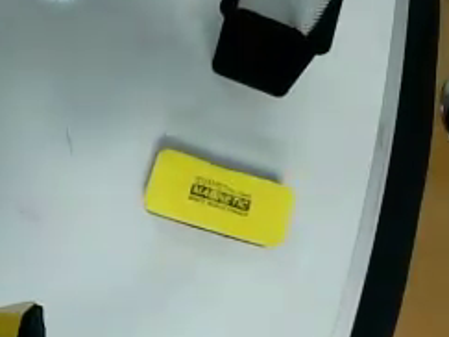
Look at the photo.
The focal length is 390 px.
Query: How far should the jaws open to grab the yellow eraser? (in meters)
Result: 0.047
